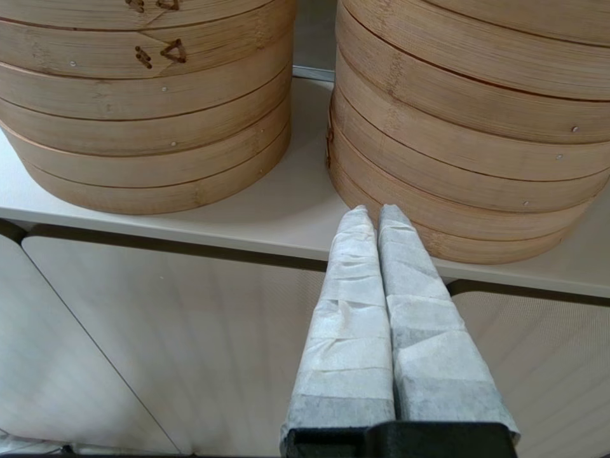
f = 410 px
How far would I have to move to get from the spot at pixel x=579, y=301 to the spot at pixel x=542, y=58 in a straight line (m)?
The distance is about 0.214 m.
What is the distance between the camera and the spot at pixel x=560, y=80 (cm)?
I'd say 20.0 cm.
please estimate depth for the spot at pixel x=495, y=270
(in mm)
About 308 mm.
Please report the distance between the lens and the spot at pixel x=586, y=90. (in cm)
Around 20.2 cm.
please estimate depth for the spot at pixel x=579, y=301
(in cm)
Looks like 31.3 cm.
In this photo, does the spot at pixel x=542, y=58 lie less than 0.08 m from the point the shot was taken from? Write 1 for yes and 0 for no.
0
